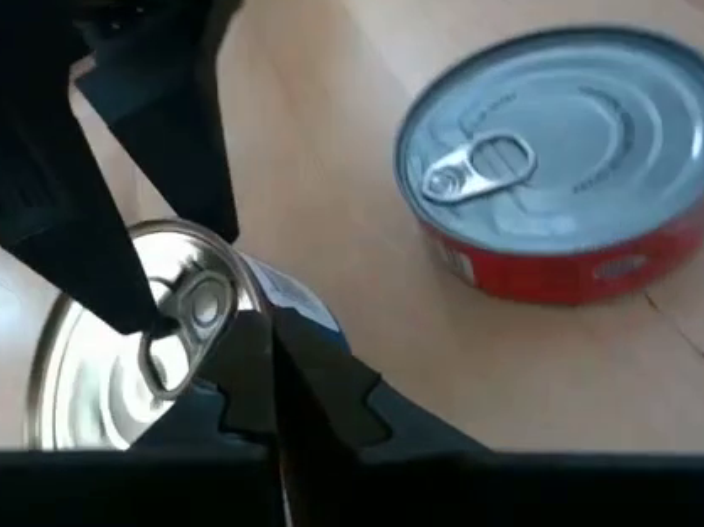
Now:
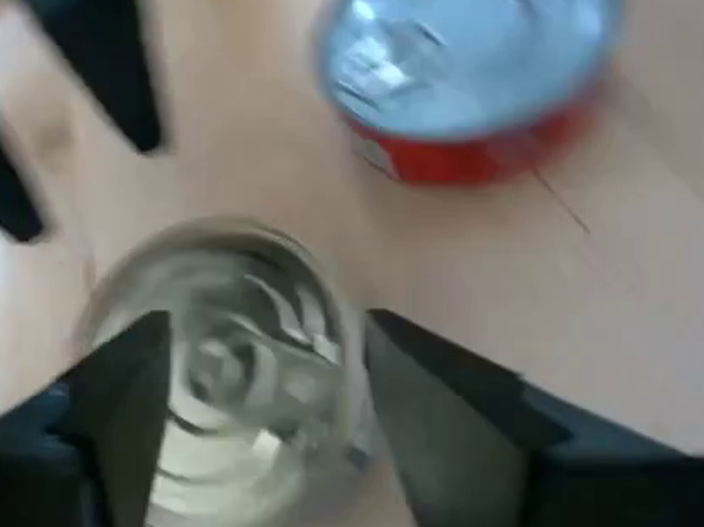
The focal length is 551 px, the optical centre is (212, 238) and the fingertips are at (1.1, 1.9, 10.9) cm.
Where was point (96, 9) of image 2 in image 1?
[165, 116]
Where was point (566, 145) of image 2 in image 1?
[677, 264]
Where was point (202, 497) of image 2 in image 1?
out of view
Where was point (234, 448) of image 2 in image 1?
out of view
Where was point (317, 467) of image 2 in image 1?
out of view
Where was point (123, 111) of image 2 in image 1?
[183, 203]
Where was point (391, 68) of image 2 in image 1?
[474, 175]
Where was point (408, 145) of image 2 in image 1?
[494, 257]
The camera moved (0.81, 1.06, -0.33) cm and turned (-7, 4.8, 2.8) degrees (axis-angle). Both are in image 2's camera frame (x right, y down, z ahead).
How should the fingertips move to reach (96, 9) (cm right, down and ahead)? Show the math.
Same point in image 1: (165, 116)
Lens distortion: too large to triangulate
Estimated depth ≈ 15.9 cm
Right of the camera = (x - centre x) × depth / focal length = (96 - 212) × 15.9 / 551 = -3.3 cm
Down from the camera = (y - centre y) × depth / focal length = (9 - 238) × 15.9 / 551 = -6.6 cm
From the fingertips = (right, down, depth) - fingertips = (-3.3, -6.6, 15.9) - (1.1, 1.9, 10.9) = (-4.4, -8.5, 5.0) cm
If I closed now, would that point be between the fingertips? no
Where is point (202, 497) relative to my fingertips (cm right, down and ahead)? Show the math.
Same point in image 1: out of view, so can't triangulate
Estimated depth ≈ 12.6 cm
Right of the camera = (x - centre x) × depth / focal length = (202 - 212) × 12.6 / 551 = -0.2 cm
Down from the camera = (y - centre y) × depth / focal length = (497 - 238) × 12.6 / 551 = 5.9 cm
From the fingertips = (right, down, depth) - fingertips = (-0.2, 5.9, 12.6) - (1.1, 1.9, 10.9) = (-1.3, 4.0, 1.7) cm
If I closed now, would that point be between the fingertips? no
